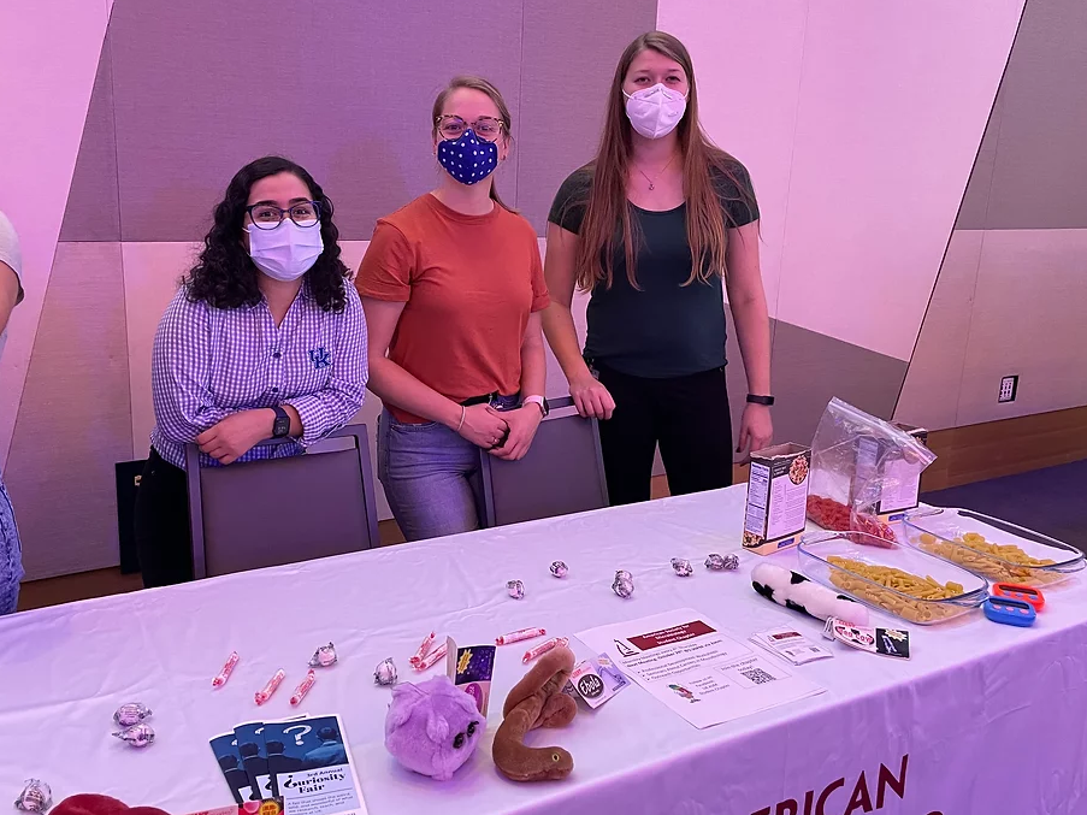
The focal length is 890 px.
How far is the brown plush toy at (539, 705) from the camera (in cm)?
102.1
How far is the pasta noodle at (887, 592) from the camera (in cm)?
141.5
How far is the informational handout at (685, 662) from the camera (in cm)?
121.1
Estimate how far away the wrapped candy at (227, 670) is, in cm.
117.5
